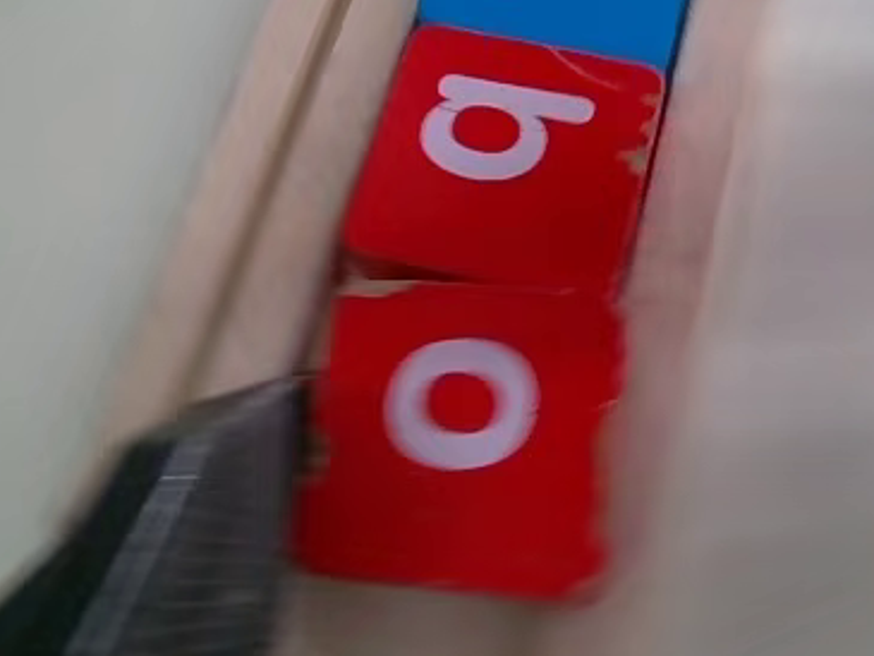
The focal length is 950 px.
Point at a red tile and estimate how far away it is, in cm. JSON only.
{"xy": [460, 396], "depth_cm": 10.1}
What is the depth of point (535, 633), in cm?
9.8
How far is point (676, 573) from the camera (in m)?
0.101
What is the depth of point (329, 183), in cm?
11.6
